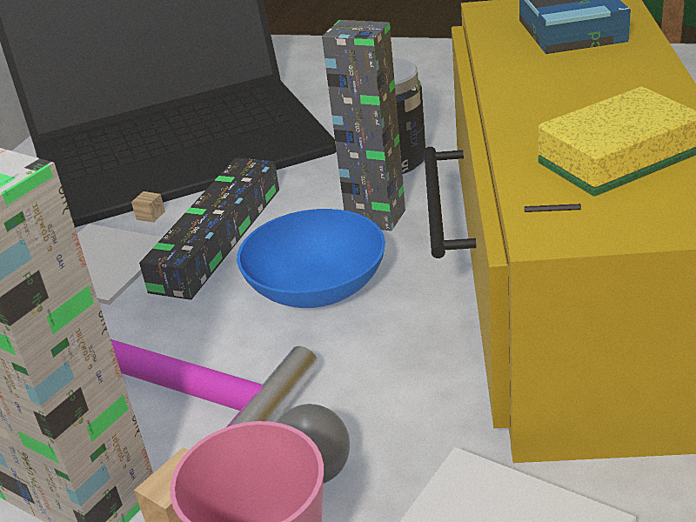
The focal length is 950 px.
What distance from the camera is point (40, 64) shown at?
1134mm

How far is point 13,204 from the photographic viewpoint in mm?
514

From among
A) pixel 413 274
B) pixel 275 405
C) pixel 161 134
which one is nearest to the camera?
pixel 275 405

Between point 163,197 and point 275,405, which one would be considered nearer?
point 275,405

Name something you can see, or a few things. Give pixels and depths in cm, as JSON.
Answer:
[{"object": "cube", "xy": [148, 206], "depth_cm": 98.4}, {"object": "box", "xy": [210, 229], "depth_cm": 90.2}, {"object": "sponge", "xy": [618, 140], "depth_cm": 61.8}]

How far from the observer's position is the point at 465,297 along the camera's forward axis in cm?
83.3

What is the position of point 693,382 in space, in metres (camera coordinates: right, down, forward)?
(0.227, 0.079, 0.621)

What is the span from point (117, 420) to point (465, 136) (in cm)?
36.5

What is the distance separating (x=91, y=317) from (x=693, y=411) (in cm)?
39.9

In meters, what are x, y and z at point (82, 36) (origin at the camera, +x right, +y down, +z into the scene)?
(-0.320, -0.270, 1.141)

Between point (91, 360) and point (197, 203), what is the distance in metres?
0.373

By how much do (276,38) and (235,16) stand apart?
0.202 metres

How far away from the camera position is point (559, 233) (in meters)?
0.591

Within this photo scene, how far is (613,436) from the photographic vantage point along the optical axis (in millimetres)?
651

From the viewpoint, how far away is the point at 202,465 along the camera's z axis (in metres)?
0.588

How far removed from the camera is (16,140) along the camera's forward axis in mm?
1289

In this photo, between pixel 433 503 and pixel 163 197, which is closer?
pixel 433 503

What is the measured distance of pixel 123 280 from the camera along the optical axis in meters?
0.902
